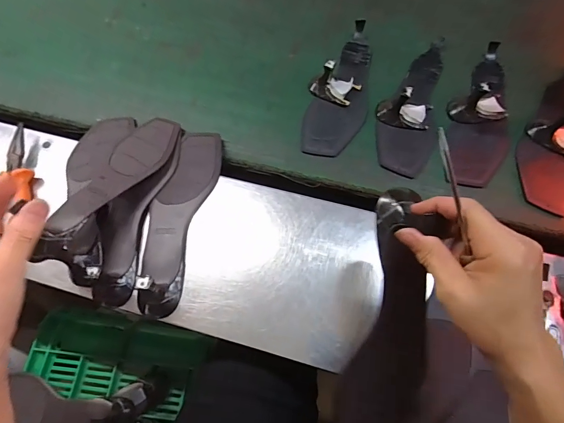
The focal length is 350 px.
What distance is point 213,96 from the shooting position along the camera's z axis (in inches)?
22.49

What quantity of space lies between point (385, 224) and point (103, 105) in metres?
0.491

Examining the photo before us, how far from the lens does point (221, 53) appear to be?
1.987ft

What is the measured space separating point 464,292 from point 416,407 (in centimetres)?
18.3

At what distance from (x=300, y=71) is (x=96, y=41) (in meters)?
0.361

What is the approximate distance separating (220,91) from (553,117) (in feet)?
1.617

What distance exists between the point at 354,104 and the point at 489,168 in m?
0.216

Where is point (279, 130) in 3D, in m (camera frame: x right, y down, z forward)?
(-0.003, -0.124, 0.538)

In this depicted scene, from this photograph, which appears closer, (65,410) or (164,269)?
(164,269)

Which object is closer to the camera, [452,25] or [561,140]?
[561,140]

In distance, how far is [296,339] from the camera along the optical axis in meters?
0.399

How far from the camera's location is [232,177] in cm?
49.2

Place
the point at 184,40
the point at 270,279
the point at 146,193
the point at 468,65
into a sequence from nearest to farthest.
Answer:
the point at 270,279 < the point at 146,193 < the point at 468,65 < the point at 184,40

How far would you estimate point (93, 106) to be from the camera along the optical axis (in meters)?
0.575

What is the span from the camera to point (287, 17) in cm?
62.4

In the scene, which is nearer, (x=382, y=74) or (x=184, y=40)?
(x=382, y=74)

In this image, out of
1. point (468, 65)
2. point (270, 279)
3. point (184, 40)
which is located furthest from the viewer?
point (184, 40)

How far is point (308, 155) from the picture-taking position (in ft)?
1.683

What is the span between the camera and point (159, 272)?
42.9 cm

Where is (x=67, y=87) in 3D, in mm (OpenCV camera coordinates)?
(-346, -201, 591)

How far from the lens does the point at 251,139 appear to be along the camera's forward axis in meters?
0.534

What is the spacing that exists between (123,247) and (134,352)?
276 mm

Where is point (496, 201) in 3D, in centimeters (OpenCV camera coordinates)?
(29.6, -1.3, 46.7)
